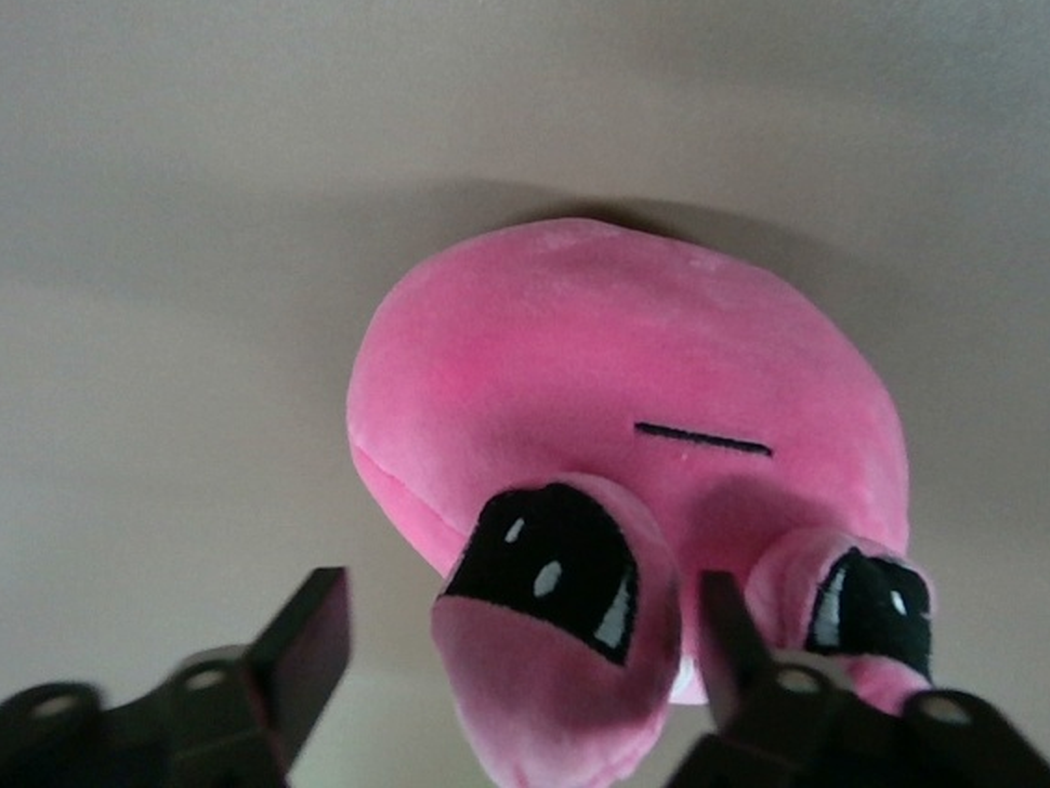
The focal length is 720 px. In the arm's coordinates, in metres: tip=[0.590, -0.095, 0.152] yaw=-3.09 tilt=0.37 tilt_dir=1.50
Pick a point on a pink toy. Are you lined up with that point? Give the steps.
Pink toy: at (604, 411)
Spot straight below the gripper: (557, 330)
Offset right in the image ≈ 0.020 m
Offset up in the image ≈ 0.038 m (measured parallel to the ground, though from here the point appears below the landing spot)
Image right, in the arm's axes = (cos(yaw), sin(yaw)) = (cos(-3.09), sin(-3.09)) = (-0.999, -0.052)
Image up, in the arm's axes = (-sin(yaw), cos(yaw)) = (0.052, -0.999)
Move = offset right × image right + offset up × image up = 0.020 × (-0.999, -0.052) + 0.038 × (0.052, -0.999) = (-0.018, -0.039) m
Target = tip + move = (0.590, -0.095) + (-0.018, -0.039) = (0.572, -0.134) m
Distance to move = √((-0.018)² + (-0.039)²) = 0.043 m
Lined up (within 0.02 m)? 0.043 ≥ 0.02, so no
